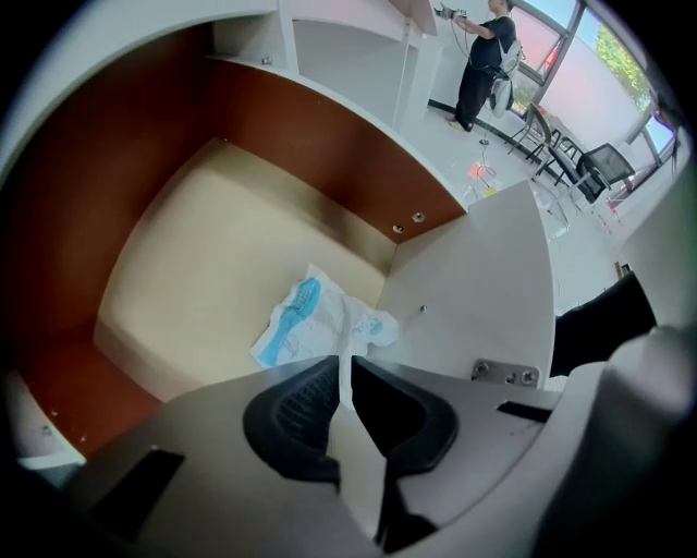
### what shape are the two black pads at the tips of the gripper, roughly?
curved, tapering to a point

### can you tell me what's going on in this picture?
a gripper is holding a white and blue packet or sheet inside an open cabinet, with a person and some chairs in the bright room behind.

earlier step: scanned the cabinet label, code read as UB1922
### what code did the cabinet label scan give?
the cabinet label read UB1922.

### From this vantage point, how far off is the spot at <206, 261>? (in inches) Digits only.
5.1

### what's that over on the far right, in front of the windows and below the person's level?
a chair with a dark backrest

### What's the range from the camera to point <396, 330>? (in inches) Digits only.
6.0

